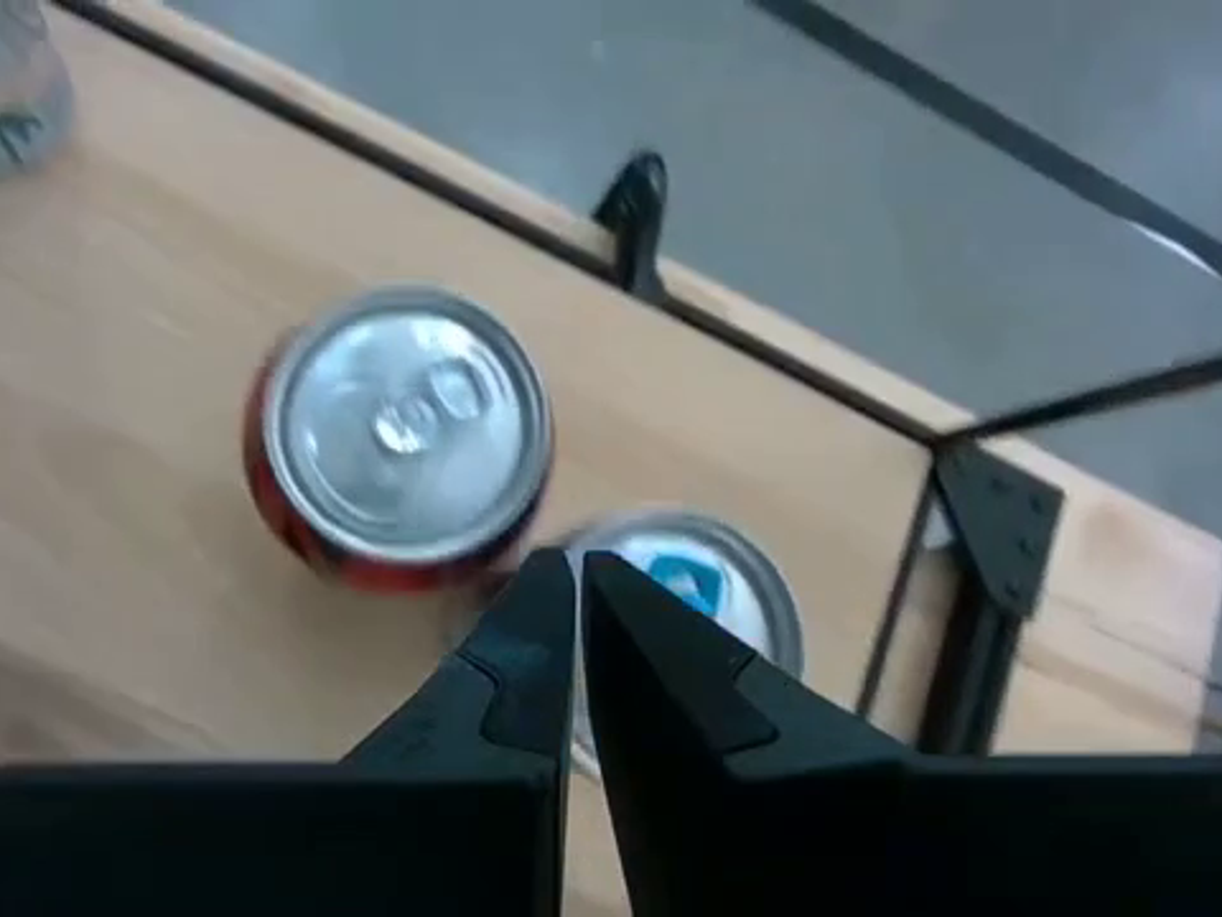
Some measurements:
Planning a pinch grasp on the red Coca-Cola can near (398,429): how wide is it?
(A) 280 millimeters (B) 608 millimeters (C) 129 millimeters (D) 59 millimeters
(D)
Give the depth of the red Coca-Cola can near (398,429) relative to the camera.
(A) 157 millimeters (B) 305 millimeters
(A)
